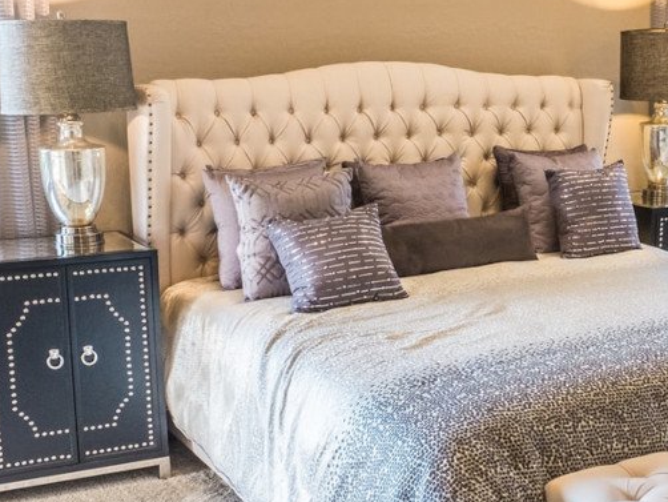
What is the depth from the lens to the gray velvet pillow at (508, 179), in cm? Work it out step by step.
Edges: (491, 150), (588, 149)
Actual size across the line of sight ≈ 38.6 cm
Apparent size = √((588 − 491)² + (150 − 149)²) = 97 px
Focal length ≈ 1160 px
Depth = focal length × actual size / apparent size = 1160 × 38.6 / 97 = 461.6 cm
